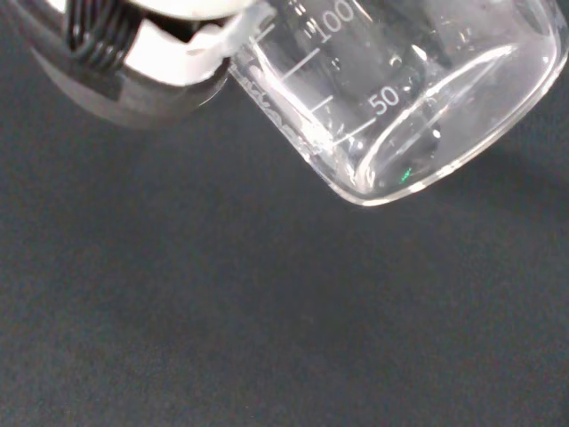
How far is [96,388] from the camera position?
0.756 feet

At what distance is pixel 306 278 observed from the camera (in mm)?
250

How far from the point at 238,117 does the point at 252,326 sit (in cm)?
10.0

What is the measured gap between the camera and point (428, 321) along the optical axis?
250mm

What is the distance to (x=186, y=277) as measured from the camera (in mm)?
246

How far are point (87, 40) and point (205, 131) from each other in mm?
117

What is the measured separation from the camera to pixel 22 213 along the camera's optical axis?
24.6cm

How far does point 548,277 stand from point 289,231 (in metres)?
0.124

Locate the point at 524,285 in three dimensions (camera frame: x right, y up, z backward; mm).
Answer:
(111, -33, -257)

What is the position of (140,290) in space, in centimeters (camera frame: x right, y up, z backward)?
(-6.5, -3.4, -24.2)

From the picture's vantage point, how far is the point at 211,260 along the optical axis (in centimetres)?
24.8

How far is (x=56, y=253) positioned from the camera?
24.3 cm

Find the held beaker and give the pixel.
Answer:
(401,98)

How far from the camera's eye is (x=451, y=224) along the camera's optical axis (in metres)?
0.260

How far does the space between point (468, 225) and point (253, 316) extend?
0.111m
